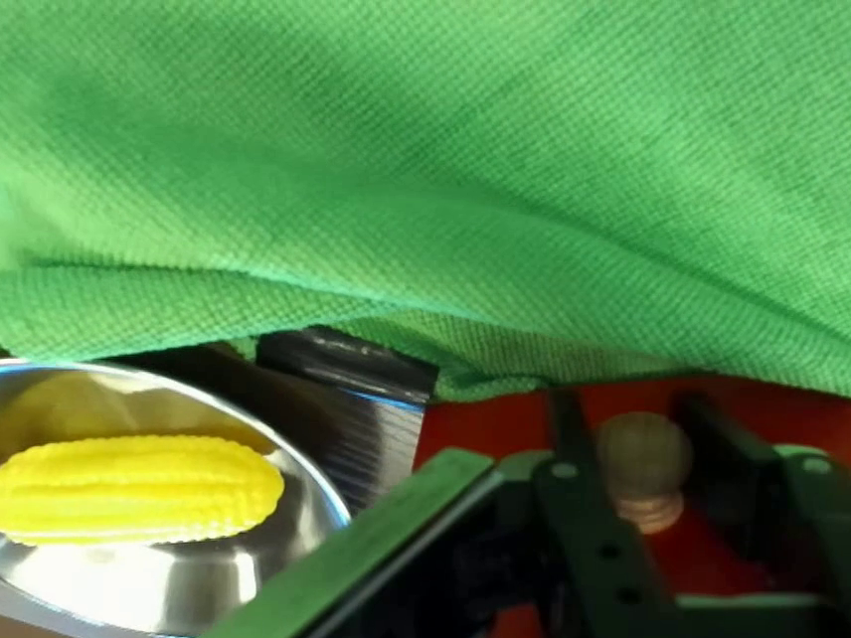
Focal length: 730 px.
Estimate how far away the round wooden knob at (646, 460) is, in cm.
16.4
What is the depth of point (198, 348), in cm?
21.2
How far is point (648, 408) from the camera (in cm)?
19.1
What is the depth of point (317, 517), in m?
0.242
